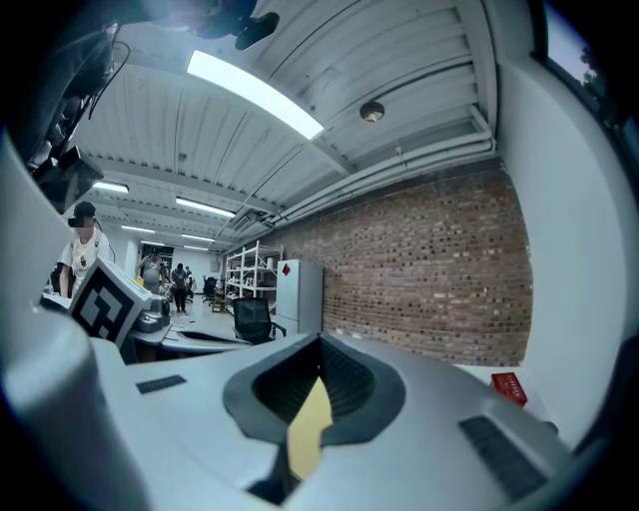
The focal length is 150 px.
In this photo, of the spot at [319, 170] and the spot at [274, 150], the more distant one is the spot at [319, 170].
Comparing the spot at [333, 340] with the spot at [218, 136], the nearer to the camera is the spot at [333, 340].
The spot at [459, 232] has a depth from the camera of 1.20 m.
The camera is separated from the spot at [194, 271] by 4.19 m.
